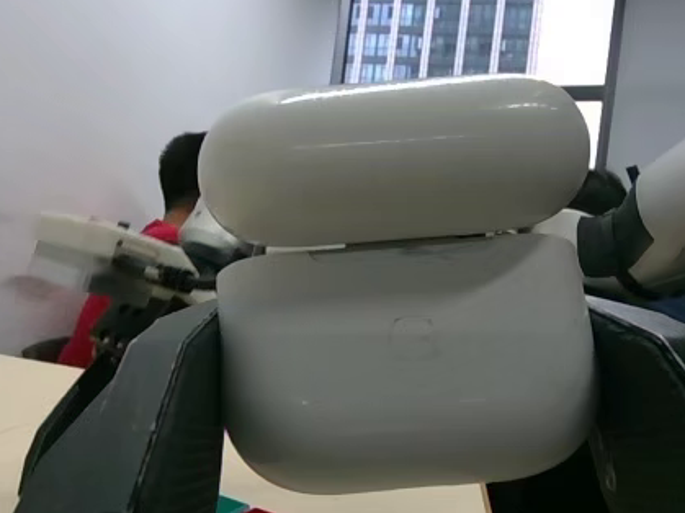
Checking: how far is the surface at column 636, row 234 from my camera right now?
The depth at the surface at column 636, row 234 is 0.341m.
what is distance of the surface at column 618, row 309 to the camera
The distance between the lens and the surface at column 618, row 309 is 0.093m.
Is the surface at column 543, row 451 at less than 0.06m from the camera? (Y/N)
N
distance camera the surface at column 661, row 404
In this image, the depth of the surface at column 661, row 404 is roughly 0.072m.
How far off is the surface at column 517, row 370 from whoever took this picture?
Looking through the camera, the surface at column 517, row 370 is about 0.084m away.
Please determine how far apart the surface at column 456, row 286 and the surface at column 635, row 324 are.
As the crow flies, the surface at column 456, row 286 to the surface at column 635, row 324 is 0.023m.
